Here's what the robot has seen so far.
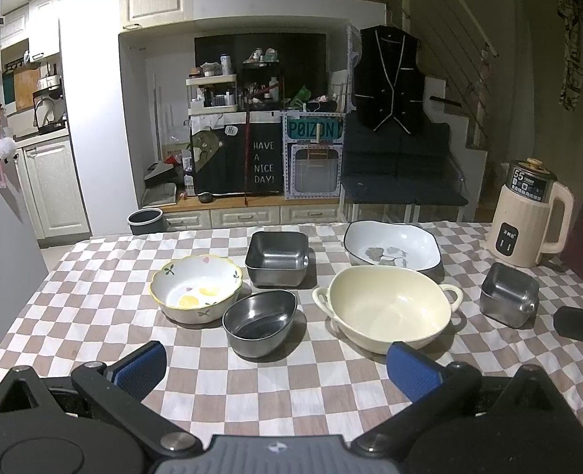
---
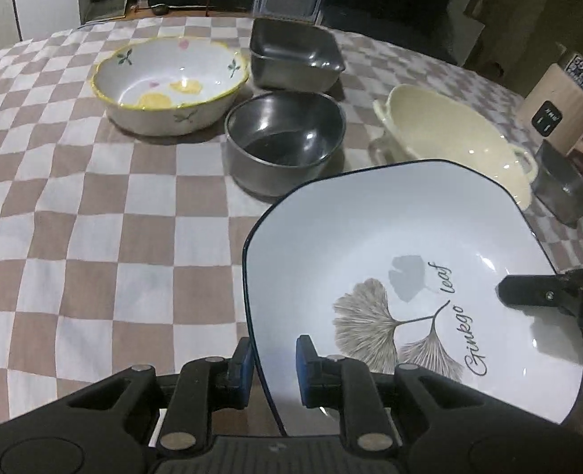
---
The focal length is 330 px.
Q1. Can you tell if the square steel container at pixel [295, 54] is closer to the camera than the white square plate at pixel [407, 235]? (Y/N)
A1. N.

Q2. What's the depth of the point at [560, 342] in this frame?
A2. Around 15.0cm.

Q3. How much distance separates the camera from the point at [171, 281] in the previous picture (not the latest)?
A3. Around 54.5cm.

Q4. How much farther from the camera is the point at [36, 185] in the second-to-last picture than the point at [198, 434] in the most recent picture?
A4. 194.9cm.

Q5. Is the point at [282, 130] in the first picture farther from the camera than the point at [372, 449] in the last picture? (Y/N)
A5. Y.

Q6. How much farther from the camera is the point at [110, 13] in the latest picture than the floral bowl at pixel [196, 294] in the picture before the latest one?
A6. 94.2cm.

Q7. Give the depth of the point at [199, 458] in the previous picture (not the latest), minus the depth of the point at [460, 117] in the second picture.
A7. -30.0cm.

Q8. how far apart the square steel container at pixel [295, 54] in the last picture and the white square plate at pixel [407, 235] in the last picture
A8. Around 33.4cm.

